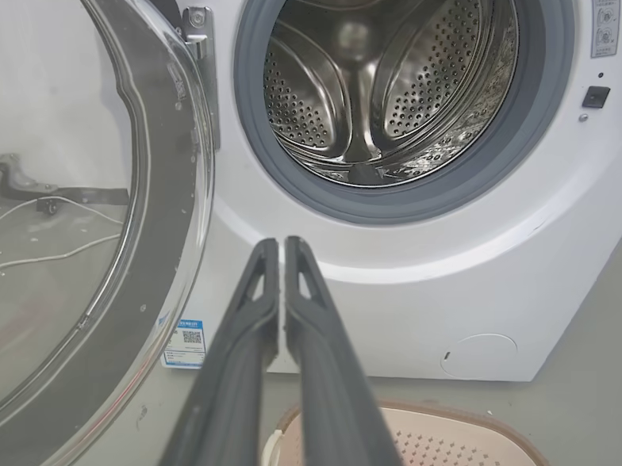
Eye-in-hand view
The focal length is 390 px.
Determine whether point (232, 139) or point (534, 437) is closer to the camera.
point (232, 139)
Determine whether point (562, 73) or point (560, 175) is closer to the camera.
point (562, 73)
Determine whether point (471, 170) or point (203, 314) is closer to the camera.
point (471, 170)
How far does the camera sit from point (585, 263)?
516 millimetres
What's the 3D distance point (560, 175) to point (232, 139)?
384 millimetres
